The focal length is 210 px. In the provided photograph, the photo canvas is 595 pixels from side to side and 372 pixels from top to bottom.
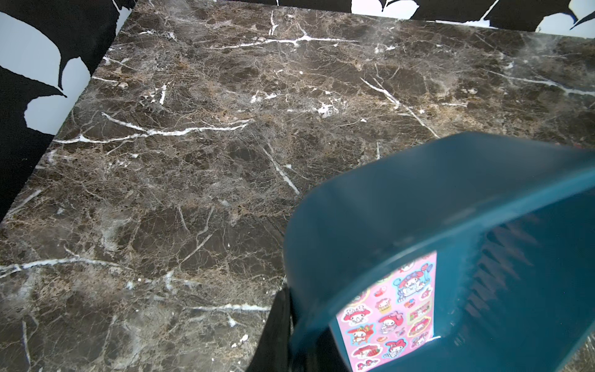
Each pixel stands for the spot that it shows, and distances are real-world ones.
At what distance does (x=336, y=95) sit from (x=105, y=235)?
0.371 metres

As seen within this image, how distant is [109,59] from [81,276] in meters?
0.337

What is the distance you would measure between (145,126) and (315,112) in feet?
0.852

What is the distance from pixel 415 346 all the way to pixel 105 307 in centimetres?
31.3

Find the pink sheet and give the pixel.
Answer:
[389, 309]

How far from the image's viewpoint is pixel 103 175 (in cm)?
28.5

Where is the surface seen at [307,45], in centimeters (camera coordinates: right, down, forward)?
(2.9, -23.6, 39.1)

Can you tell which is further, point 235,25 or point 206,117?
point 235,25

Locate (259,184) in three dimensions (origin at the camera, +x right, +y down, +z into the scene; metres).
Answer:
(-0.045, 0.006, 0.285)

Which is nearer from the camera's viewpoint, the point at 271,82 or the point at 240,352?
the point at 240,352

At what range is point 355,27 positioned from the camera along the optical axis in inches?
16.26

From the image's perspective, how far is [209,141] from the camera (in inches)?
12.15

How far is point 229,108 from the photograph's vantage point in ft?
1.090

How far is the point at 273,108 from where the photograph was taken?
1.097 feet

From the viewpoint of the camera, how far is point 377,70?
0.371 m

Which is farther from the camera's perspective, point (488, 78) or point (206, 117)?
point (488, 78)

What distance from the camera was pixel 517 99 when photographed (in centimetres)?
35.3

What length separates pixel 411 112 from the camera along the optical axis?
338mm
